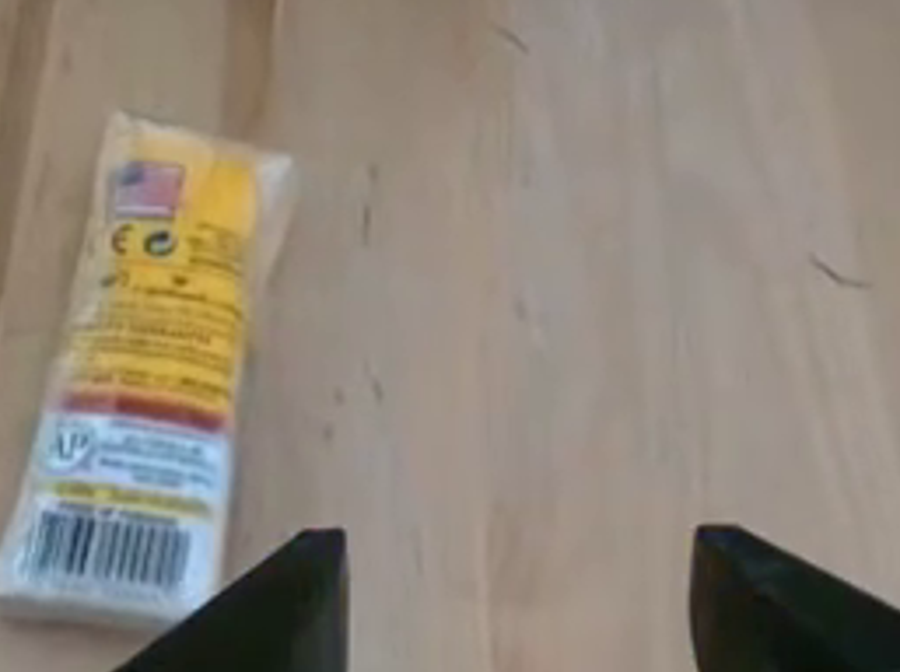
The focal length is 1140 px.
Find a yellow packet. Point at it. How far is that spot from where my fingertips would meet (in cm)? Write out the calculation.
Where the fingertips would meet: pixel (523, 570), depth ≈ 10.9 cm
Yellow packet: pixel (110, 551), depth ≈ 18.0 cm
Ahead = object depth - fingertip depth = 18.0 - 10.9 = 7.1 cm
Right of the fingertips ≈ -5.9 cm
Down from the fingertips ≈ 0.9 cm
Total distance = √(ahead² + right² + down²) = √(7.1² + (-5.9)² + 0.9²) = 9.3 cm
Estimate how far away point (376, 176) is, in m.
0.24
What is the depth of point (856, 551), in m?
0.23
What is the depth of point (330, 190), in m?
0.24
